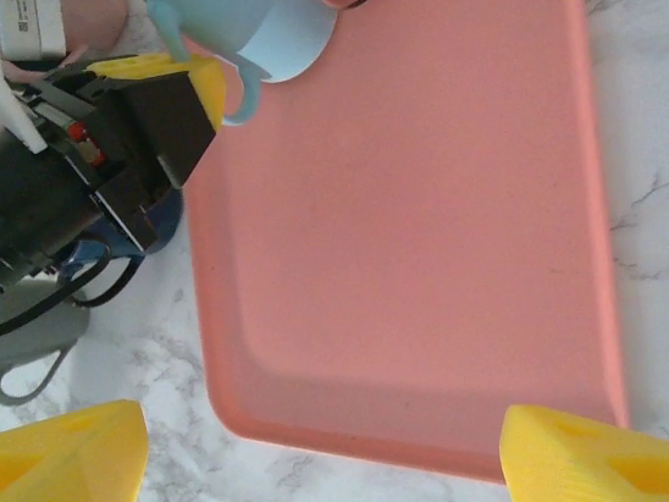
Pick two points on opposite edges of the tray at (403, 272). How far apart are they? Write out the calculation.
Actual span ≈ 27.1 cm
Opposite edges: (373, 0), (425, 466)
Apparent span = √((425 − 373)² + (466 − 0)²) = 469 px
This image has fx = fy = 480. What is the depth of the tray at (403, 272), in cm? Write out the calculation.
Distance from the camera = focal length × actual span / apparent span = 480 × 27.1 / 469 = 27.7 cm
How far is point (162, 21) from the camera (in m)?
0.239
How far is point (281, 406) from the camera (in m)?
0.333
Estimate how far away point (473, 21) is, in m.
0.249
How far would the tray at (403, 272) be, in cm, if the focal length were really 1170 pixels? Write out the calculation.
Distance from the camera = focal length × actual span / apparent span = 1170 × 27.1 / 469 = 67.6 cm
